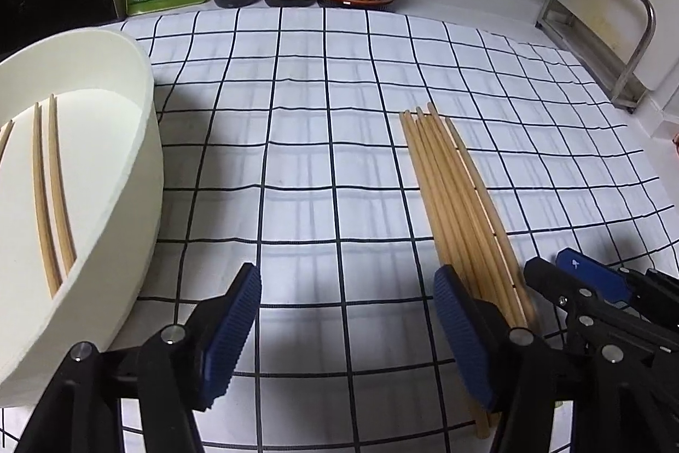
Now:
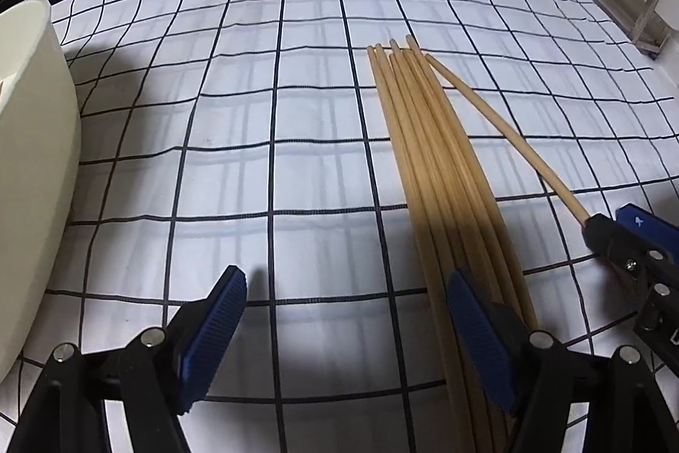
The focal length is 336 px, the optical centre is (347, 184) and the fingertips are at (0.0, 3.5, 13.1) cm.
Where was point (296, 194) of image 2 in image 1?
[355, 228]
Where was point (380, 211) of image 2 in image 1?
[414, 241]
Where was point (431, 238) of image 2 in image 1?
[450, 261]
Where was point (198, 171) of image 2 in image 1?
[275, 205]
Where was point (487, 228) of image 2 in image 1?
[488, 255]
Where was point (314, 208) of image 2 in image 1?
[368, 238]
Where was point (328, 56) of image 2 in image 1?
[368, 117]
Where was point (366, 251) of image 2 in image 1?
[406, 269]
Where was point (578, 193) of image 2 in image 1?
[553, 230]
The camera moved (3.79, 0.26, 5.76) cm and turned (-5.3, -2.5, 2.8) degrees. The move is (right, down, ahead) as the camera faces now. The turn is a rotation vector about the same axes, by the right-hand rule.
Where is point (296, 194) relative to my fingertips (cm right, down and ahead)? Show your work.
Same point in image 1: (355, 228)
Lens distortion: small
Corrected for the turn = (355, 228) rotated by (5.3, 2.5, -2.8) degrees = (371, 196)
Parallax in x = 371 - 296 = 75 px
Pixels from centre = 371 - 347 = 24 px
Depth = (focal length × move right - pixels from centre × move ahead) / parallax = (336 × 3.79 - 24 × 5.76) / 75 = (1273.44 - 138.24) / 75 = 1135.2 / 75 = 15.1 cm
Right of the camera = (x - centre x) × depth / focal length = (296 - 347) × 15.1 / 336 = -2.3 cm
Down from the camera = (y - centre y) × depth / focal length = (194 - 184) × 15.1 / 336 = 0.4 cm
Offset = (right, down, depth) - fingertips = (-2.3, 0.4, 15.1) - (0.0, 3.5, 13.1) = (-2.3, -3.1, 2.0) cm
Between the fingers? no
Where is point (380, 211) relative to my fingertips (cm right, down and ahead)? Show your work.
Same point in image 1: (414, 241)
Lens distortion: small
Corrected for the turn = (414, 241) rotated by (5.3, 2.5, -2.8) degrees = (431, 206)
Parallax in x = 431 - 380 = 51 px
Pixels from centre = 431 - 347 = 84 px
Depth = (focal length × move right - pixels from centre × move ahead) / parallax = (336 × 3.79 - 84 × 5.76) / 51 = (1273.44 - 483.84) / 51 = 789.6 / 51 = 15.5 cm
Right of the camera = (x - centre x) × depth / focal length = (380 - 347) × 15.5 / 336 = 1.5 cm
Down from the camera = (y - centre y) × depth / focal length = (211 - 184) × 15.5 / 336 = 1.2 cm
Offset = (right, down, depth) - fingertips = (1.5, 1.2, 15.5) - (0.0, 3.5, 13.1) = (1.5, -2.3, 2.4) cm
Between the fingers? no
